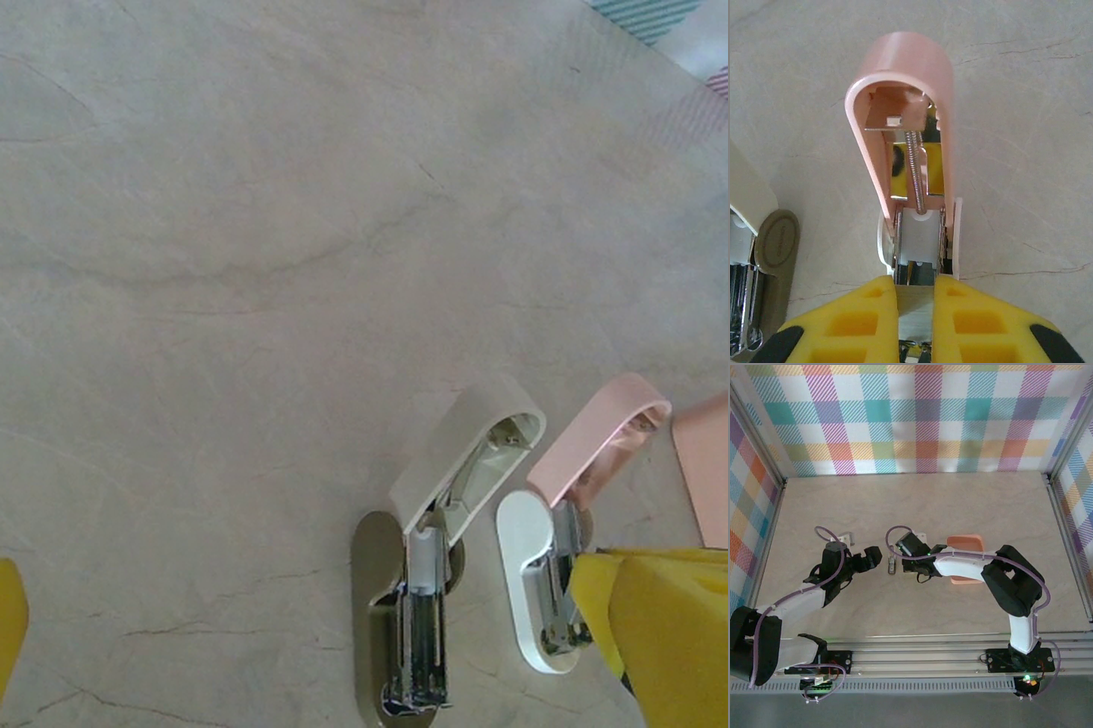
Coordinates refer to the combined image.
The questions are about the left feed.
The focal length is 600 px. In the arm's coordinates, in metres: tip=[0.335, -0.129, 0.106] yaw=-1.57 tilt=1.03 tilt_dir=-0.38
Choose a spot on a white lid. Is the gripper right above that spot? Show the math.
White lid: pixel (462, 456)
Spot straight below the gripper: (146, 624)
Error right in the picture ≈ 0.067 m
Error up in the picture ≈ 0.042 m
Picture right, in the arm's axes = (cos(yaw), sin(yaw)) = (cos(-1.57), sin(-1.57)) = (0.001, -1.000)
Picture up, in the arm's axes = (-sin(yaw), cos(yaw)) = (1.000, 0.001)
Move = error right * picture right + error up * picture up = 0.067 * (0.001, -1.000) + 0.042 * (1.000, 0.001) = (0.042, -0.067) m
New position = tip + move = (0.335, -0.129) + (0.042, -0.067) = (0.377, -0.196) m
Distance to move = sqrt(0.042^2 + (-0.067)^2) = 0.079 m
Lined up (within 0.02 m)? 0.079 >= 0.02, so no
